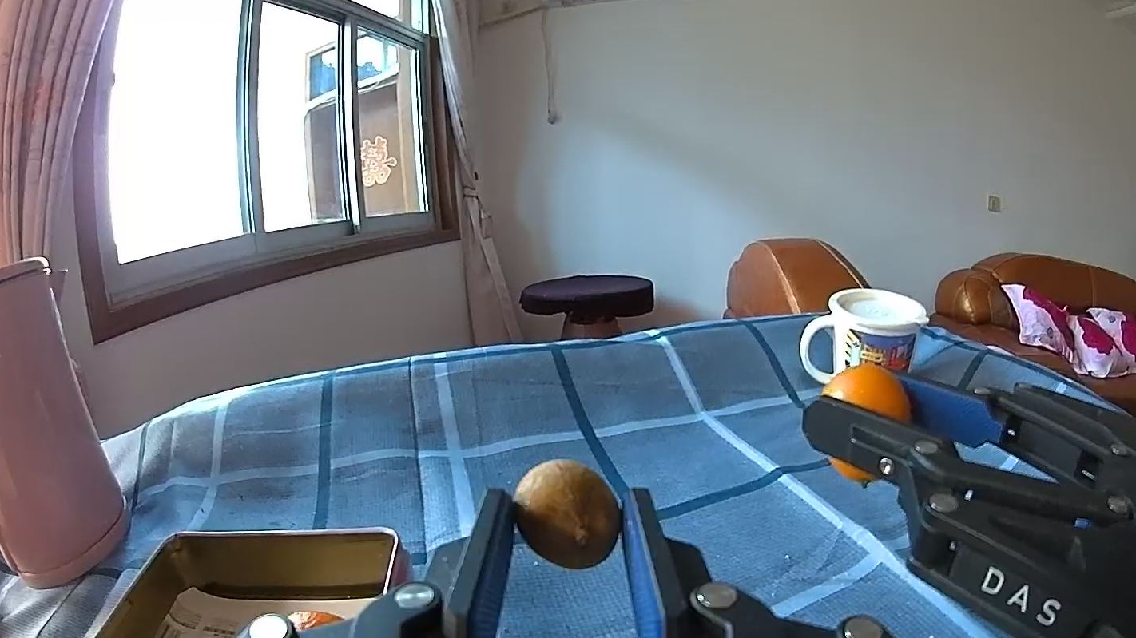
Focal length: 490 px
Query: What's the camera's distance to the brown round fruit?
Result: 112 millimetres
Query: In the real world, how wide is the brown round fruit?
Result: 25 millimetres
Query: For this image, determine the depth of the open metal tin.
Result: 195 millimetres
